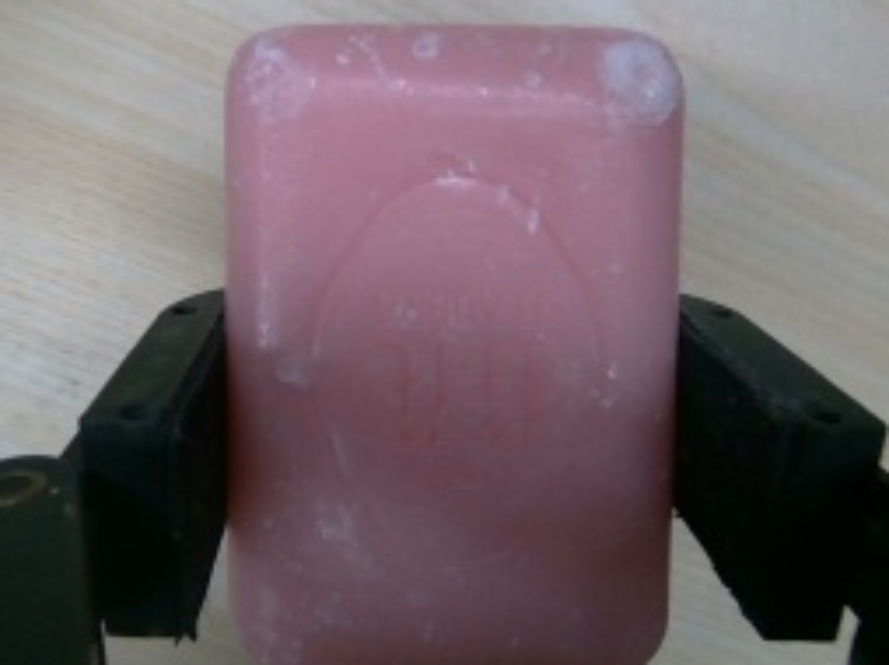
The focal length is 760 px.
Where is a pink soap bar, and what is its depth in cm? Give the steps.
Position in the image: (456, 152)
Opposite edges: (229, 353), (673, 353)
Size in pixels = 673 - 229 = 444 px
Physical size: about 4.9 cm
Distance from the camera = focal length * physical size / size in pixels = 760 * 4.9 / 444 = 8.4 cm
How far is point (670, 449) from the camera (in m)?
0.085
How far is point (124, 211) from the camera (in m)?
0.146
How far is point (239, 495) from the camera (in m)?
0.085
